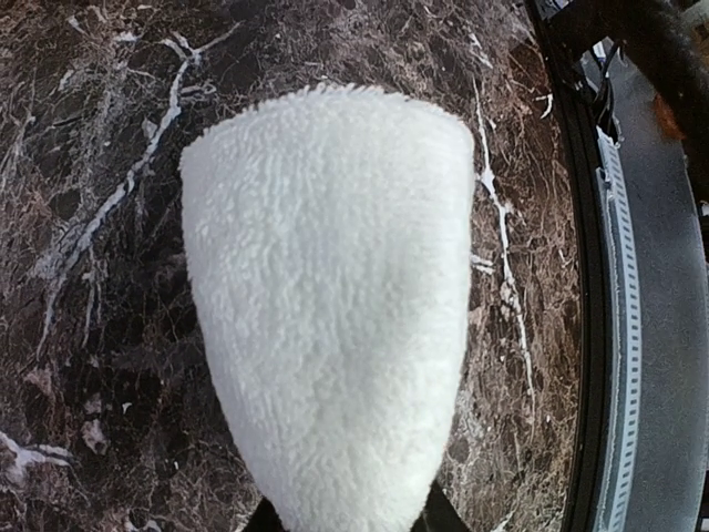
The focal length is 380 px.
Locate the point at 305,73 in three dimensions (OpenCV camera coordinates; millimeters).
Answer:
(-26, -123, 221)

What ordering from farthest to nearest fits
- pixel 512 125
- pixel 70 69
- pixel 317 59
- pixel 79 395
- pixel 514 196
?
1. pixel 512 125
2. pixel 514 196
3. pixel 317 59
4. pixel 70 69
5. pixel 79 395

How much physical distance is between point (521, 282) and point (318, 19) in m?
0.241

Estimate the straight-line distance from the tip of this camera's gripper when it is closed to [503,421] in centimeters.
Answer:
17.4

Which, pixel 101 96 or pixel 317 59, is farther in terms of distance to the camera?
pixel 317 59

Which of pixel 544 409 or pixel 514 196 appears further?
pixel 514 196

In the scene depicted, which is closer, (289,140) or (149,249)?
(289,140)

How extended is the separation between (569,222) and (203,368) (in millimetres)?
310

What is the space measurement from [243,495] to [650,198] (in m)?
0.566

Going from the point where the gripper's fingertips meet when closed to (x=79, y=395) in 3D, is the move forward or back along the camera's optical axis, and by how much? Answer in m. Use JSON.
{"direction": "forward", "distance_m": 0.045}

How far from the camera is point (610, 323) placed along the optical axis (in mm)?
297

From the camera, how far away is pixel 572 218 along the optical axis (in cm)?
30.1

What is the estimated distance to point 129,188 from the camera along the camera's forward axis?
16.6cm

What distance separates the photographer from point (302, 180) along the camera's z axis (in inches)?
2.22

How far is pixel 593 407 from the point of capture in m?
0.266

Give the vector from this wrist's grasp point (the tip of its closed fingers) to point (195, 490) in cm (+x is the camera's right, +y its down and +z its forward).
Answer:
(-7.3, 5.1, 5.6)

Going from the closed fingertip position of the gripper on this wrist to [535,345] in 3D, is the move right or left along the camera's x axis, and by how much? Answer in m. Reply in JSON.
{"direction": "right", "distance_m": 0.135}

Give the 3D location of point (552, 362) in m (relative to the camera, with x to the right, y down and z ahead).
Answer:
(0.156, 0.072, 0.253)

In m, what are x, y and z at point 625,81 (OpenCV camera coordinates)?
(0.488, -0.324, 0.483)

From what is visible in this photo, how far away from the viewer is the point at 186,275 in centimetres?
17.0

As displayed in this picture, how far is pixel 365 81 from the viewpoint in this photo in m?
0.238

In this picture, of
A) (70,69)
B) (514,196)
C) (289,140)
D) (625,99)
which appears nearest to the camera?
(289,140)

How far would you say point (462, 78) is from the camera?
0.281 m

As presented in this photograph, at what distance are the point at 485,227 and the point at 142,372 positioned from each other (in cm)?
22.7

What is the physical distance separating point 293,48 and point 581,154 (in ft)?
1.008

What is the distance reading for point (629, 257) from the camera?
33.2 centimetres

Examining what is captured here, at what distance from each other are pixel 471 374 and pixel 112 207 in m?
0.222
